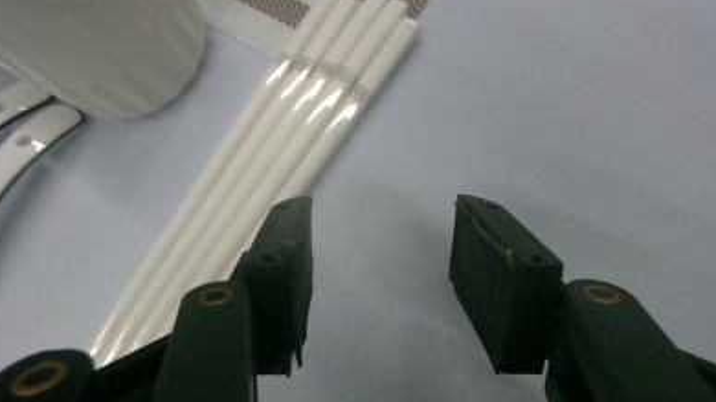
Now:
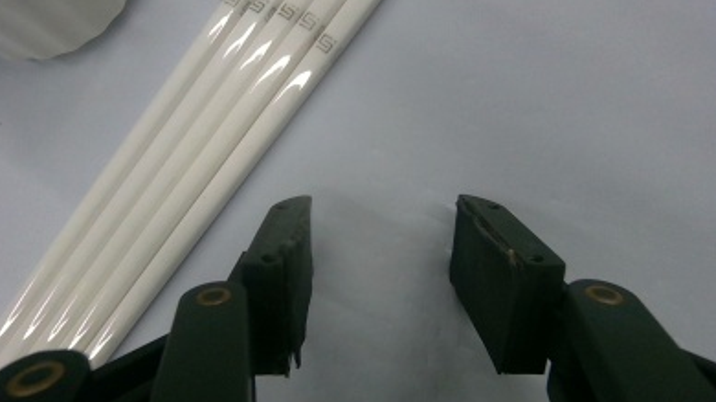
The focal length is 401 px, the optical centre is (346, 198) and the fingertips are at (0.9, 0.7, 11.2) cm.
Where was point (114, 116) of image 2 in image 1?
[187, 161]
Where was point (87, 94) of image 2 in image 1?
[166, 144]
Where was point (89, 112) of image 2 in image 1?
[167, 159]
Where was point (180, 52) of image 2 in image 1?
[240, 105]
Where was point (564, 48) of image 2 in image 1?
[577, 71]
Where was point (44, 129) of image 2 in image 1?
[133, 174]
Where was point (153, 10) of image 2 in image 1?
[219, 72]
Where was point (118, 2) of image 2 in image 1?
[191, 69]
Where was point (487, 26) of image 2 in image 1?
[506, 62]
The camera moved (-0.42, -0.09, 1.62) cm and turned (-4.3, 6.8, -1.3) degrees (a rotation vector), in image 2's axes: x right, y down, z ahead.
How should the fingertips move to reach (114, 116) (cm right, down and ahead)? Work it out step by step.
In image 1: (187, 161)
Lens distortion: small, but the parallax is too slight for a reliable depth
Estimated depth ≈ 12.0 cm
Right of the camera = (x − centre x) × depth / focal length = (114 − 346) × 12.0 / 401 = -6.9 cm
Down from the camera = (y − centre y) × depth / focal length = (116 − 198) × 12.0 / 401 = -2.5 cm
Offset = (right, down, depth) − fingertips = (-6.9, -2.5, 12.0) − (0.9, 0.7, 11.2) = (-7.8, -3.2, 0.8) cm
Between the fingers? no
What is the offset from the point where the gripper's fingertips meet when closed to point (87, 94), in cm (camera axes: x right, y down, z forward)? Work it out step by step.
In image 1: (166, 144)
Lens distortion: small, but the parallax is too slight for a reliable depth
Estimated depth ≈ 12.1 cm
Right of the camera = (x − centre x) × depth / focal length = (87 − 346) × 12.1 / 401 = -7.8 cm
Down from the camera = (y − centre y) × depth / focal length = (94 − 198) × 12.1 / 401 = -3.1 cm
Offset = (right, down, depth) − fingertips = (-7.8, -3.1, 12.1) − (0.9, 0.7, 11.2) = (-8.7, -3.8, 0.9) cm
Between the fingers? no
